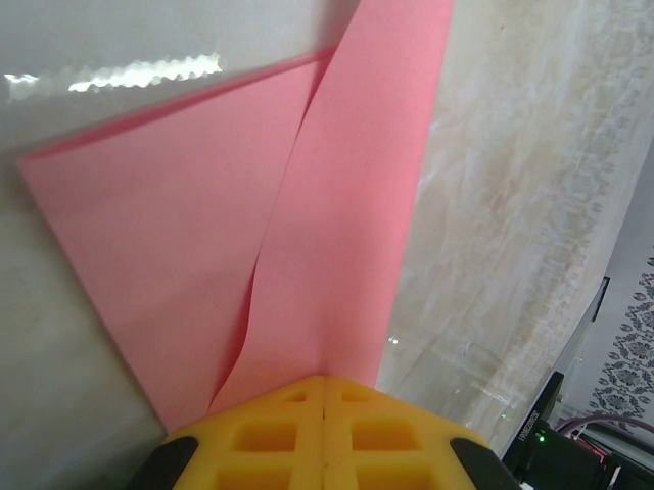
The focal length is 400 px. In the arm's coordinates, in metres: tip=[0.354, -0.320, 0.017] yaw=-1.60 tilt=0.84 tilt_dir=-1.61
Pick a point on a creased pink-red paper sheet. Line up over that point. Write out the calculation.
Creased pink-red paper sheet: pixel (228, 219)
Spot straight below the gripper: (317, 390)
Error right in the image: about -0.019 m
Error up in the image: about 0.049 m
Image right, in the arm's axes = (cos(yaw), sin(yaw)) = (cos(-1.60), sin(-1.60)) = (-0.029, -1.000)
Image up, in the arm's axes = (-sin(yaw), cos(yaw)) = (1.000, -0.029)
Move = error right * image right + error up * image up = -0.019 * (-0.029, -1.000) + 0.049 * (1.000, -0.029) = (0.050, 0.018) m
Target = tip + move = (0.354, -0.320) + (0.050, 0.018) = (0.404, -0.302) m
Length of the move = sqrt(0.050^2 + 0.018^2) = 0.053 m
Lined up before the move (within 0.02 m)? 0.053 >= 0.02, so no
